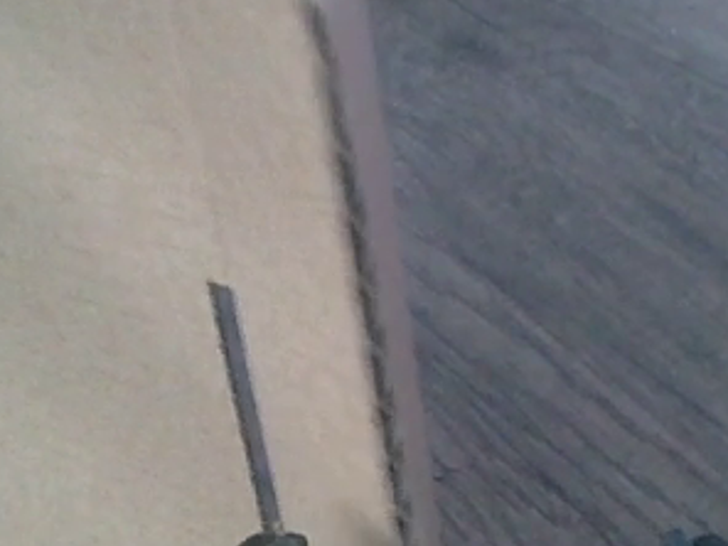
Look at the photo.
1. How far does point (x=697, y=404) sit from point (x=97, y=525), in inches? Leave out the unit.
7.2
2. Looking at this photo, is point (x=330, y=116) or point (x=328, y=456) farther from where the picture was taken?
point (x=328, y=456)
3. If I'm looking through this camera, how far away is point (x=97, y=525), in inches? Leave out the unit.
6.6
